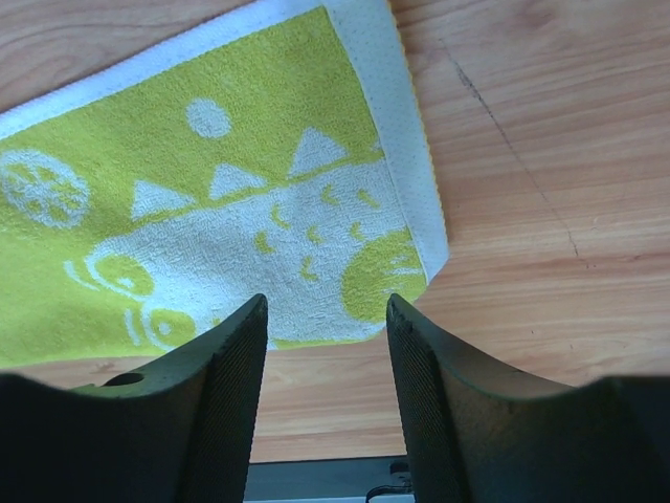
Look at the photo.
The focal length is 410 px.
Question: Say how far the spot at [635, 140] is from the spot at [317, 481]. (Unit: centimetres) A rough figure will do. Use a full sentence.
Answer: Measured point to point, the spot at [635, 140] and the spot at [317, 481] are 43 cm apart.

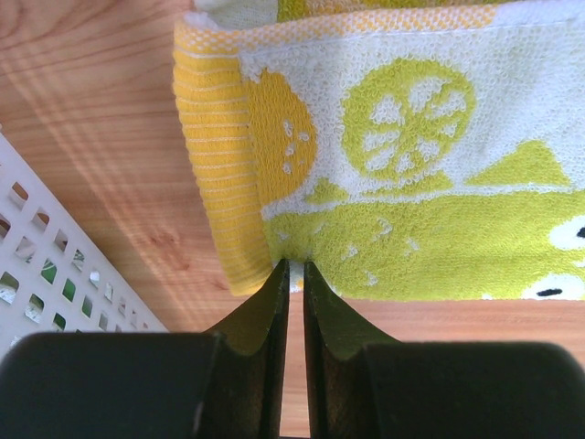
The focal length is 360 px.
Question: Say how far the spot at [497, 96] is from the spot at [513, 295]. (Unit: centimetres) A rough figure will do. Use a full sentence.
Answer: Measured point to point, the spot at [497, 96] and the spot at [513, 295] are 9 cm apart.

